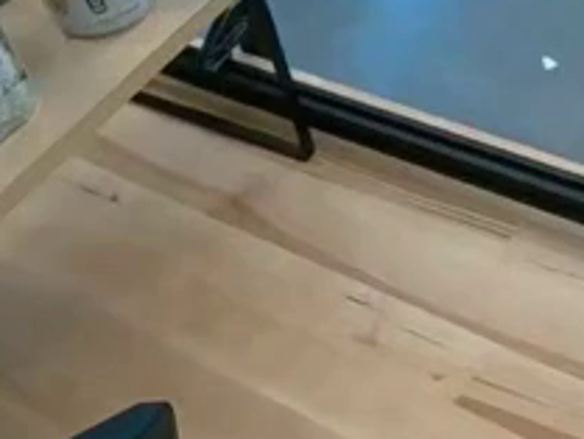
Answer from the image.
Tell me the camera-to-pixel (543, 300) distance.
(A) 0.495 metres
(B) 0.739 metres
A
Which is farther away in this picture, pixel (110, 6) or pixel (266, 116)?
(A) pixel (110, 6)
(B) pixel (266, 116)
B
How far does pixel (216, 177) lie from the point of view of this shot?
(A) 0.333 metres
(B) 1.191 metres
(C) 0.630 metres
C
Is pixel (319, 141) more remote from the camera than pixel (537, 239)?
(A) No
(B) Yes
B
